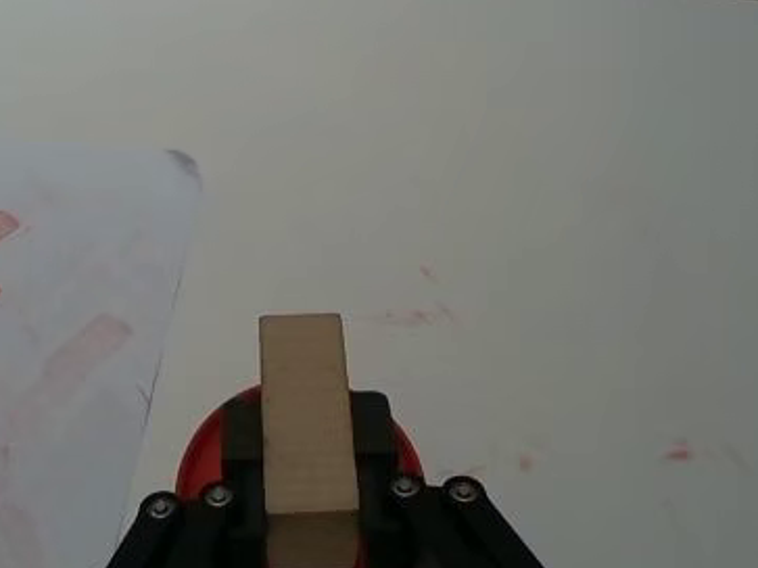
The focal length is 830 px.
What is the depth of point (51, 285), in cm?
25.5
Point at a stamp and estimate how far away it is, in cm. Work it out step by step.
Position in the image: (305, 435)
Edge pixels: (263, 445), (353, 440)
Span in pixels = √((353 - 263)² + (445 - 440)²) = 90 px
Actual span ≈ 1.7 cm
Depth = focal length × actual span / span in pixels = 830 × 1.7 / 90 = 15.7 cm
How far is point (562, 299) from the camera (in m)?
0.252
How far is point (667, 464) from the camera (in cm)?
21.8
